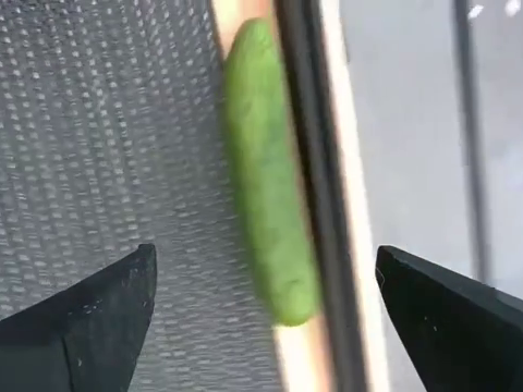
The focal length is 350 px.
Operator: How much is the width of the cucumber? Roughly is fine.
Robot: Approximately 4 centimetres
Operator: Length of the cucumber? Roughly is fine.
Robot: Approximately 17 centimetres
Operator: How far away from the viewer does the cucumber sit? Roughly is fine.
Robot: Approximately 18 centimetres
